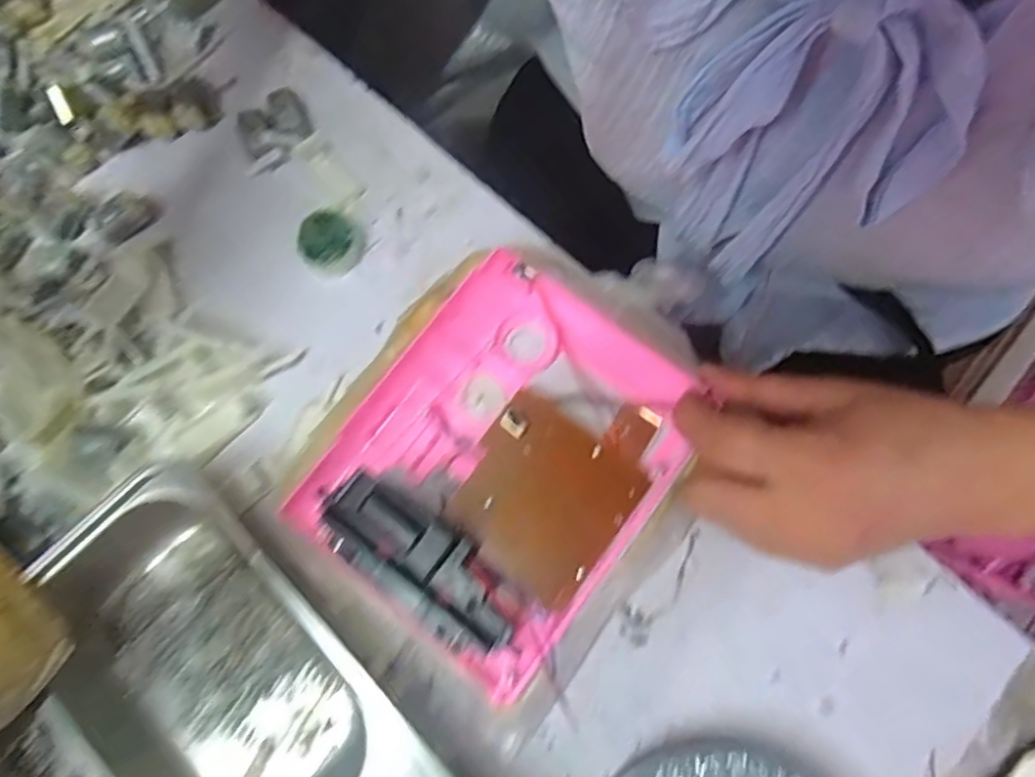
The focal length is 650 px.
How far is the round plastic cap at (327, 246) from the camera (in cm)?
36.2
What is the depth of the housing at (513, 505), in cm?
29.9
